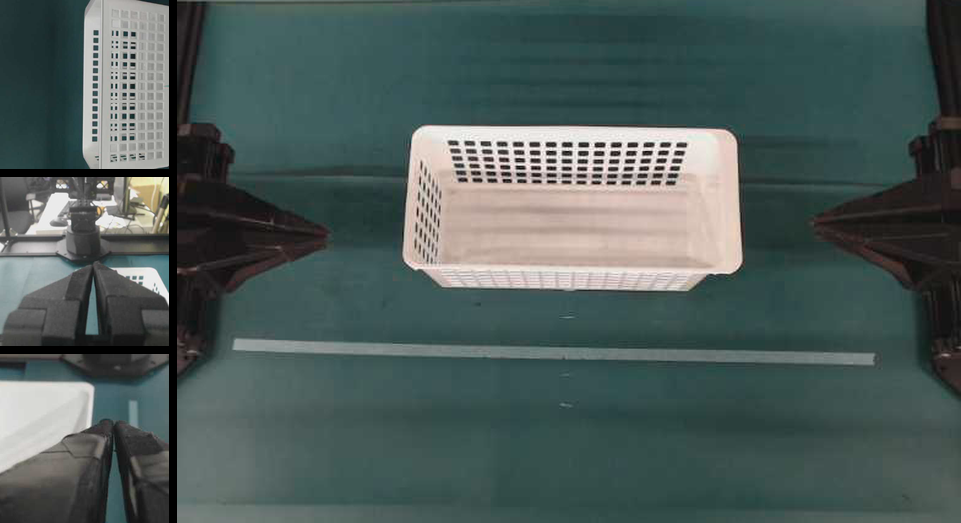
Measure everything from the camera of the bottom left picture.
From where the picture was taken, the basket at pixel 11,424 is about 52.6 centimetres away.
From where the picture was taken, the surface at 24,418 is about 52.3 centimetres away.
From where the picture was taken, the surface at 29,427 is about 52.9 centimetres away.
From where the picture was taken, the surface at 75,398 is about 50.8 centimetres away.
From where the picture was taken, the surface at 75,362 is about 76.6 centimetres away.
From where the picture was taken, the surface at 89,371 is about 74.3 centimetres away.
